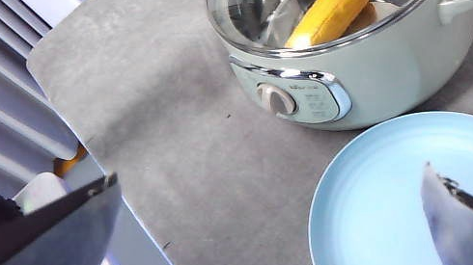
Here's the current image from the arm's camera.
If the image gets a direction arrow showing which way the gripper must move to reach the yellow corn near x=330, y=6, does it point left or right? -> right
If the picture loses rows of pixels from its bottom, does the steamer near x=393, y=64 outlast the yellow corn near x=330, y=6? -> no
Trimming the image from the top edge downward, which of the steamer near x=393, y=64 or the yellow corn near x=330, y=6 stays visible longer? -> the steamer
